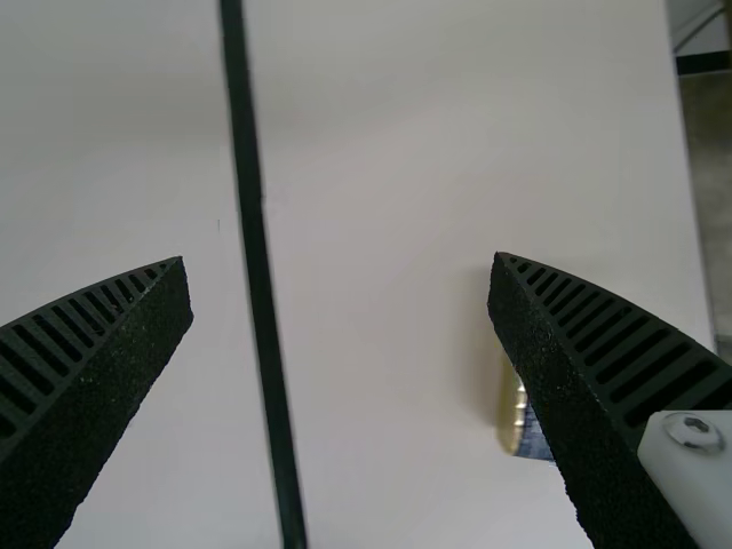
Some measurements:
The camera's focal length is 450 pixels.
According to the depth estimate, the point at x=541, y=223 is 12.6 inches from the camera.
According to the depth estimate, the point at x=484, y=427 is 12.5 inches from the camera.
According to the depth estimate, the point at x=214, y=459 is 12.5 inches from the camera.
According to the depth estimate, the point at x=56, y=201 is 12.8 inches from the camera.
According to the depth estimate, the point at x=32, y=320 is 3.2 inches from the camera.
